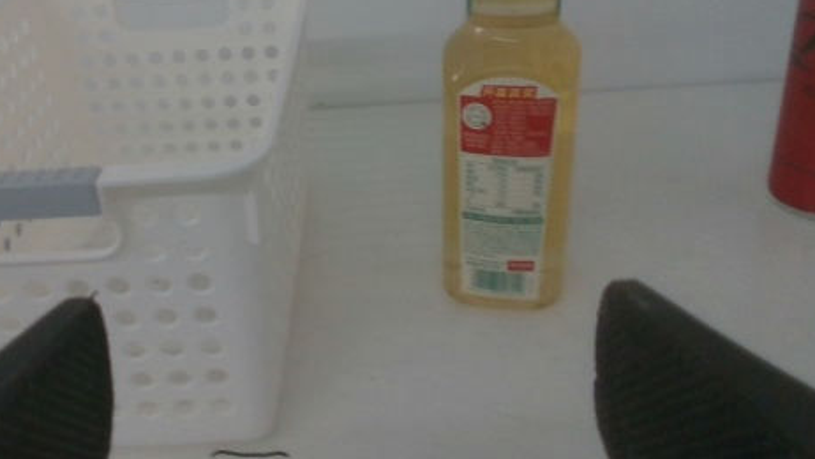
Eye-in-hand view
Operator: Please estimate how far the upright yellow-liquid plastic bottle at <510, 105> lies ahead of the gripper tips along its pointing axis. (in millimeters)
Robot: 224 millimeters.
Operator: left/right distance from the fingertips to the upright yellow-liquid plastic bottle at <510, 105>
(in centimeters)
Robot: Right 7.4 centimeters.
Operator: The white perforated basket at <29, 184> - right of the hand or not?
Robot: No.
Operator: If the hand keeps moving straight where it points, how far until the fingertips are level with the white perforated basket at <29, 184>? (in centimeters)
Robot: 13.4 centimeters.
